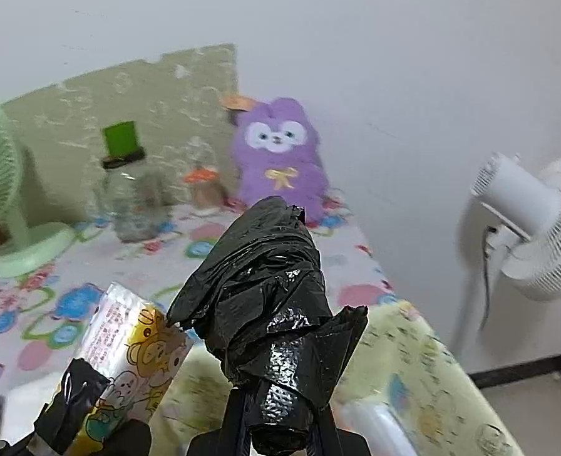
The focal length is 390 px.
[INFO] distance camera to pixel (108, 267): 53 cm.
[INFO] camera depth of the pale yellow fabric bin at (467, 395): 17 cm.
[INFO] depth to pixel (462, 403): 18 cm.
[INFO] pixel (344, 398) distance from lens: 26 cm.
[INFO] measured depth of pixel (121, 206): 56 cm.
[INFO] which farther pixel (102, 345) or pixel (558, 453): Pixel (558, 453).
